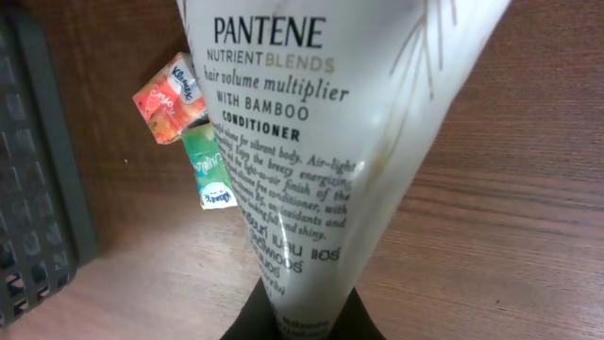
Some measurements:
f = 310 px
What's the distance from my viewpoint to point (479, 78)? I need it in inches. Answer in JSON.
Answer: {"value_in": 7.6}
Depth estimate for point (67, 139), please. I need it in inches. Answer in JSON.
Answer: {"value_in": 14.7}
In this image, is point (73, 257) over 7 inches away from the camera? Answer in JSON.
Answer: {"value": true}
